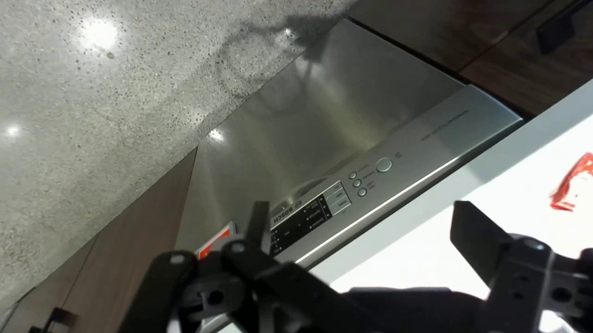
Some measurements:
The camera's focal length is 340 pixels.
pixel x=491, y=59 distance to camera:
45.2 cm.
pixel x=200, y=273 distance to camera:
11.0 cm.
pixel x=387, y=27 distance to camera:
73.0 cm.
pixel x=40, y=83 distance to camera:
103.7 cm.
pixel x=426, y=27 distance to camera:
61.6 cm.
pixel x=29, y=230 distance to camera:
130.6 cm.
